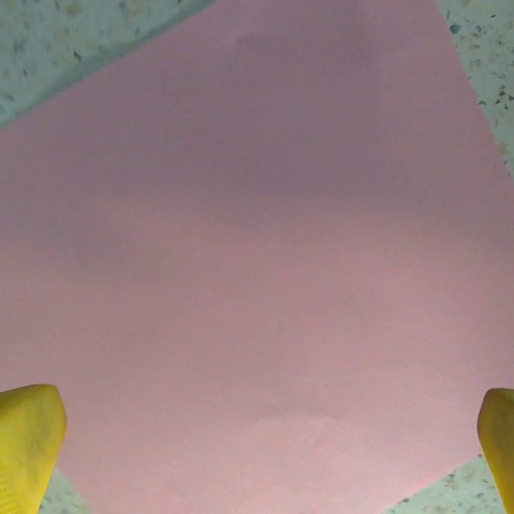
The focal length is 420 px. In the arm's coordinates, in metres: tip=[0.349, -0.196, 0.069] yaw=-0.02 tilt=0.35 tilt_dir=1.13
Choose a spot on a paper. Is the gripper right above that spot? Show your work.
Paper: pixel (257, 245)
Spot straight below the gripper: (246, 327)
Gap right in the image ≈ 0.003 m
Gap up in the image ≈ 0.029 m
Image right, in the arm's axes = (cos(yaw), sin(yaw)) = (cos(-0.02), sin(-0.02)) = (1.000, -0.020)
Image up, in the arm's axes = (-sin(yaw), cos(yaw)) = (0.020, 1.000)
Move = gap right × image right + gap up × image up = 0.003 × (1.000, -0.020) + 0.029 × (0.020, 1.000) = (0.004, 0.029) m
Goal = tip + move = (0.349, -0.196) + (0.004, 0.029) = (0.353, -0.167) m
Length of the move = √(0.004² + 0.029²) = 0.029 m
Lined up (within 0.02 m)? 0.029 ≥ 0.02, so no
